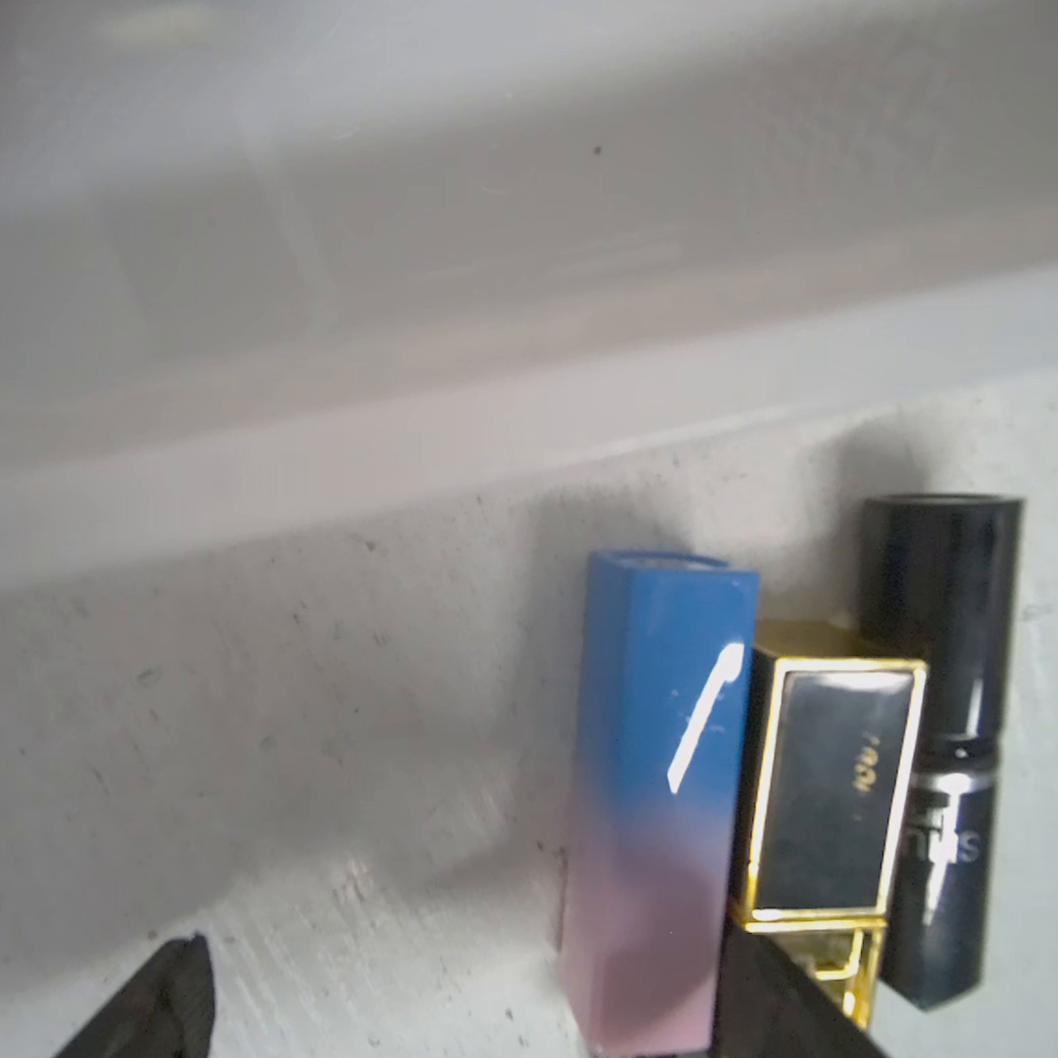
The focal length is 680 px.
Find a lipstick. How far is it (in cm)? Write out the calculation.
Position in the image: (939, 544)
Edge pixels: (900, 993), (944, 495)
Size in the image = sqrt((944 - 900)^2 + (993 - 495)^2) = 500 px
Physical size: about 7.3 cm
Distance = focal length * physical size / size in the image = 680 * 7.3 / 500 = 9.9 cm
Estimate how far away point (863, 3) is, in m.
0.101
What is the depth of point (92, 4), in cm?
9.2
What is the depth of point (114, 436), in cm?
10.2
